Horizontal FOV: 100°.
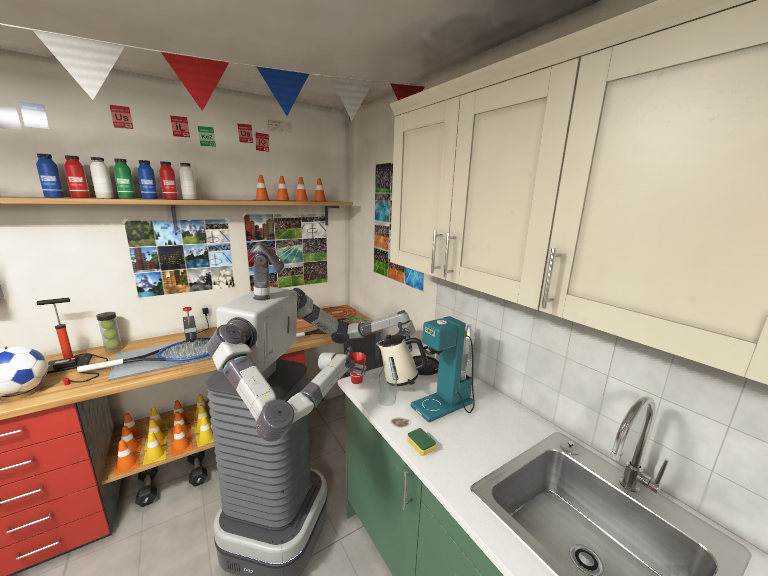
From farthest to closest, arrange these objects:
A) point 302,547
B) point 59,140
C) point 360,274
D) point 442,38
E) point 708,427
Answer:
point 360,274
point 59,140
point 302,547
point 442,38
point 708,427

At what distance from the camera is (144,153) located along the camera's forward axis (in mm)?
1854

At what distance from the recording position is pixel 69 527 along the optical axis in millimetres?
1620

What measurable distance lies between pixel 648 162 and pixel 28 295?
2.704 metres

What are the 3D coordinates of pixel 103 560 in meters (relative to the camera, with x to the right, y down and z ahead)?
(-1.408, 1.368, 1.631)

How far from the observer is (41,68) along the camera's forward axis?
1571 mm

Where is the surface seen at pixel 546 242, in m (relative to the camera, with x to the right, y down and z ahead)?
(0.459, -0.129, 0.919)

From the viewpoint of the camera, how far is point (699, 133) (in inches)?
25.06

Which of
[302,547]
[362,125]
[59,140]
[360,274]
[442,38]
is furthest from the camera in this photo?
[360,274]

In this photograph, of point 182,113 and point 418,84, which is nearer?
point 418,84

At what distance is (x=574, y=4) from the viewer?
3.406 ft

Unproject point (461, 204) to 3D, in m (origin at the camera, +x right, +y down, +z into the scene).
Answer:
(0.279, -0.300, 1.168)

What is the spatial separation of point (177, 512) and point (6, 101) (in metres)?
2.289

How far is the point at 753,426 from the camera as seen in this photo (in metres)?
0.848

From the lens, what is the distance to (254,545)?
1.480 m

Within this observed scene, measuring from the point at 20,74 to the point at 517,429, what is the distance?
276.6cm

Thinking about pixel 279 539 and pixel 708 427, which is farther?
pixel 279 539

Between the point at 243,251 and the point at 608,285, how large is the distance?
2.134 meters

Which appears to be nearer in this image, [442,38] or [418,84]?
[442,38]

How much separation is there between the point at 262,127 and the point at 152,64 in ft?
2.063

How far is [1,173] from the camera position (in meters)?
1.584

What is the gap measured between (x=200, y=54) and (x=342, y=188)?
1.206 metres

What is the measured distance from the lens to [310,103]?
2262 mm
